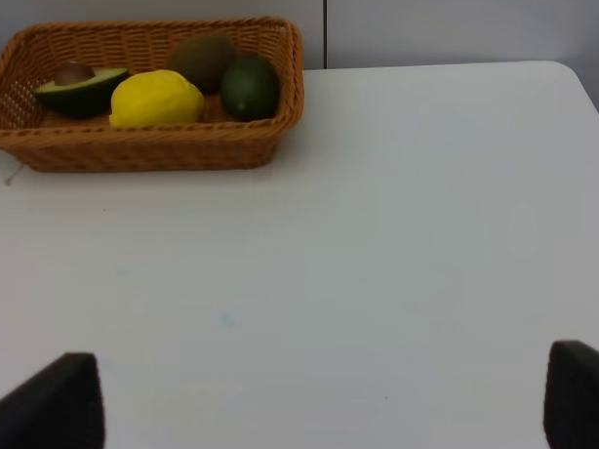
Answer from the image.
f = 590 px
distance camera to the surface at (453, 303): 45.0 cm
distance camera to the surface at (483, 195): 53.0 cm
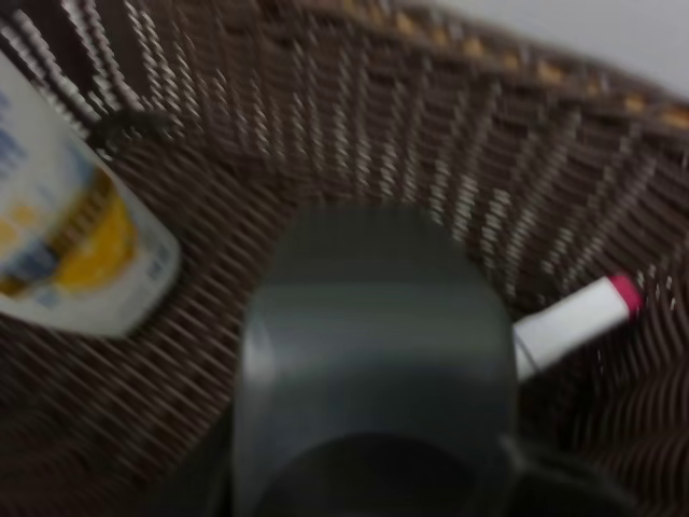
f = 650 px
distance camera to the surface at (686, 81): 25.7 cm
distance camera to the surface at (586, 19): 26.5 cm
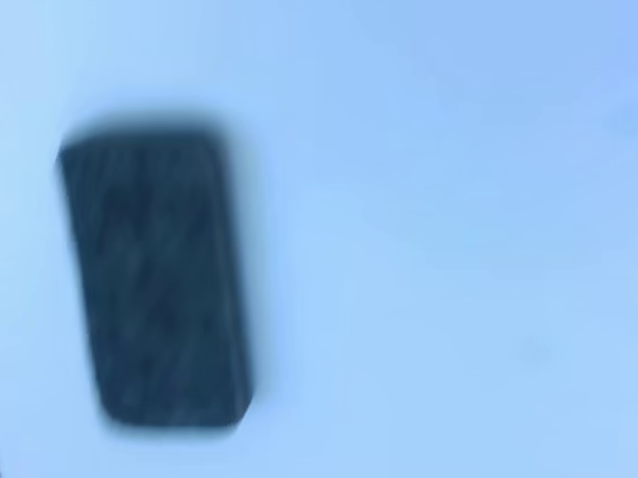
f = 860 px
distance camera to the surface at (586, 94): 27.7 cm
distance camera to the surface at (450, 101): 28.1 cm
